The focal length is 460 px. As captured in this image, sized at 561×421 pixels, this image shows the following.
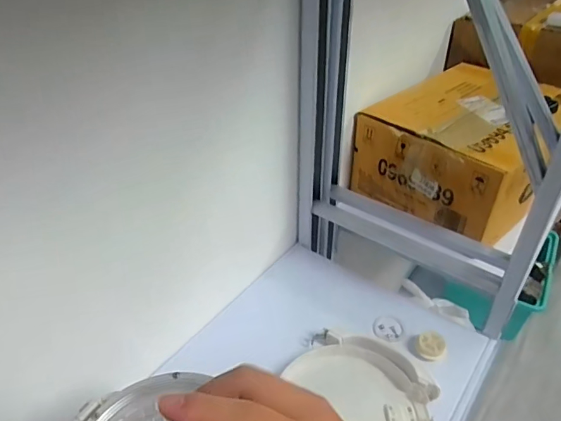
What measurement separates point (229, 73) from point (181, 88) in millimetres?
73

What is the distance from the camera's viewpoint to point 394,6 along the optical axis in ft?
3.798

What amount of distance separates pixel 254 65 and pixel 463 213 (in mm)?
488

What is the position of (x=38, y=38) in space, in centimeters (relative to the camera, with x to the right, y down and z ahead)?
(-28.8, -20.5, 54.8)

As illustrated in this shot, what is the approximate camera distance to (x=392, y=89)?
1.263 meters

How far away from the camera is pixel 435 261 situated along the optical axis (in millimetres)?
818

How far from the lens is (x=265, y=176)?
2.683 ft

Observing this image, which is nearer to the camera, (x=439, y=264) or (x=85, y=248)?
(x=85, y=248)

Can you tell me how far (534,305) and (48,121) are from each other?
1610 mm

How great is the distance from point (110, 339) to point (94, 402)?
19.3 centimetres

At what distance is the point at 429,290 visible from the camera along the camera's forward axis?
171.7cm

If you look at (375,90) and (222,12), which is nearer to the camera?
(222,12)

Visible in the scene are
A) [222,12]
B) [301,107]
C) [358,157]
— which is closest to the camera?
[222,12]

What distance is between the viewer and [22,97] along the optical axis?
554 mm

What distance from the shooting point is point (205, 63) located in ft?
2.106

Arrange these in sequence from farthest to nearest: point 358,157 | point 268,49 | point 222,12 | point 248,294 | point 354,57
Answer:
1. point 354,57
2. point 358,157
3. point 248,294
4. point 268,49
5. point 222,12

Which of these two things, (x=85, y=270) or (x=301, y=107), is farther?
(x=301, y=107)

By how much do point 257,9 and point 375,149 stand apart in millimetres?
446

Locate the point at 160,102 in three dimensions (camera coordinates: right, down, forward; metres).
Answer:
(-0.165, -0.150, 0.636)

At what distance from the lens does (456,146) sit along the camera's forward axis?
88.1 centimetres

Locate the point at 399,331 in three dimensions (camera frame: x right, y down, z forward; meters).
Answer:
(0.202, 0.205, 0.780)

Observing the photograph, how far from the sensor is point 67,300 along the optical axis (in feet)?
2.034

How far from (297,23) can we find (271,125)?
16.5 cm
